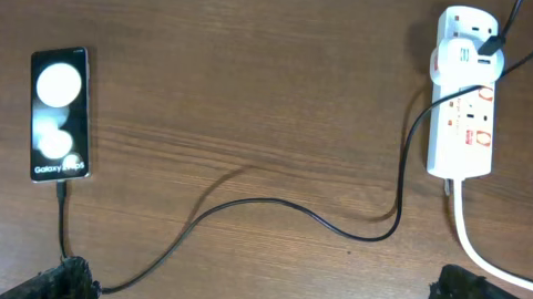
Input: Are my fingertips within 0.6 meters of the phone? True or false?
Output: True
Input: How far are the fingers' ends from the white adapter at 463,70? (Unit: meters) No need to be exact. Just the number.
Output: 0.38
